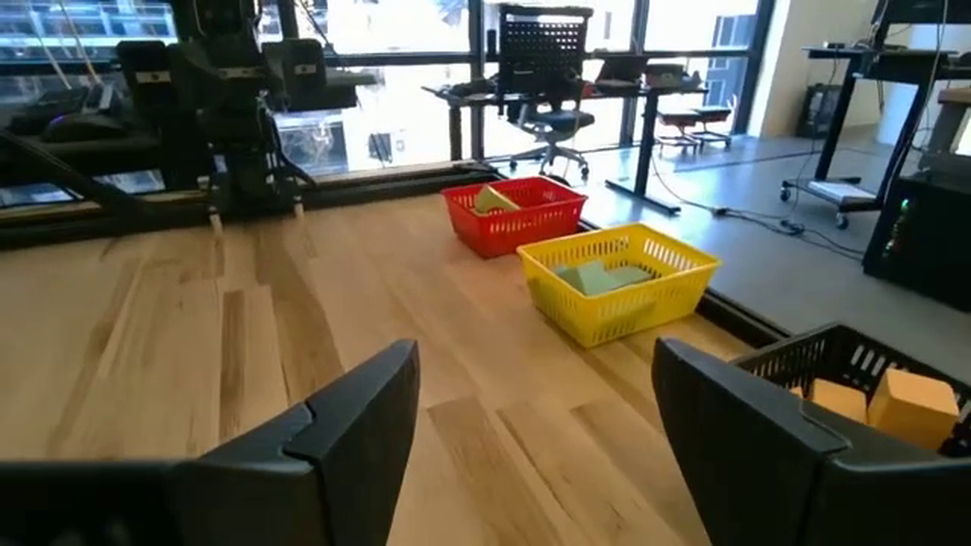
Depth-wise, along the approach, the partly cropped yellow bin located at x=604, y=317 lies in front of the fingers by 26.7 centimeters.
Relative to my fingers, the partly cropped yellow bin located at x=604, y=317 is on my right.
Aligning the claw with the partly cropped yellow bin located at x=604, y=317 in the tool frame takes 7.8 centimeters right and 11.8 centimeters down.
